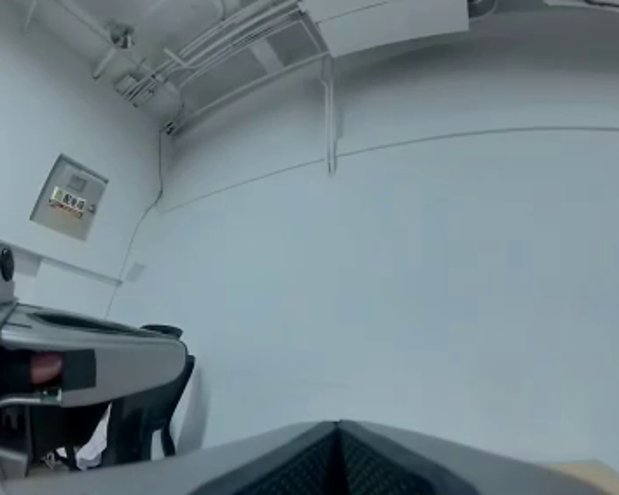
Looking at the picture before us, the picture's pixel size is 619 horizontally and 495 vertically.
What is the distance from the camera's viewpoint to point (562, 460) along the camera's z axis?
1.388ft

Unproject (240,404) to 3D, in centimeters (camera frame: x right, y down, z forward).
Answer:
(-33.0, 69.9, 105.8)

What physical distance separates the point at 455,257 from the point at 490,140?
25.58 inches

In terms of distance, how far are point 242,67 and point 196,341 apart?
1863mm

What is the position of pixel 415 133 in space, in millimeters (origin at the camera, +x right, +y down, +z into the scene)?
(536, -611, 1297)

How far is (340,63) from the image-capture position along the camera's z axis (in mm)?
1769

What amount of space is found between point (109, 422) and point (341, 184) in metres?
1.47

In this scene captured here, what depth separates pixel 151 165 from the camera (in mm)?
2249

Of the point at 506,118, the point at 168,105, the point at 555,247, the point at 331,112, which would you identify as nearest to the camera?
the point at 555,247

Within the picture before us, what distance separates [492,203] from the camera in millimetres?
935

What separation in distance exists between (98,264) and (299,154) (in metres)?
1.65

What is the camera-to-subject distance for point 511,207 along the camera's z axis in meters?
0.89

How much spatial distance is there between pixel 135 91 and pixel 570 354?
3075 millimetres

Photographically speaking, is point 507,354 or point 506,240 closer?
point 507,354

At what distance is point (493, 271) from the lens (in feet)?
2.68

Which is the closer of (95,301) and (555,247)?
(555,247)

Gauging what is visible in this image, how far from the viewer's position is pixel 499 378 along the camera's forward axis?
0.65 metres

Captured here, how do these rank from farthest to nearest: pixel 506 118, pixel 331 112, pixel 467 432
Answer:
pixel 331 112, pixel 506 118, pixel 467 432

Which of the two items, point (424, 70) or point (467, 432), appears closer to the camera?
point (467, 432)

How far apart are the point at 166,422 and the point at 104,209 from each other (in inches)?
66.06

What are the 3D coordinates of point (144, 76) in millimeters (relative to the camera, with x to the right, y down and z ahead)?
(-1271, -1342, 1766)

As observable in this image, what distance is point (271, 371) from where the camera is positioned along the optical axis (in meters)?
1.06

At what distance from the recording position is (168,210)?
2203 millimetres
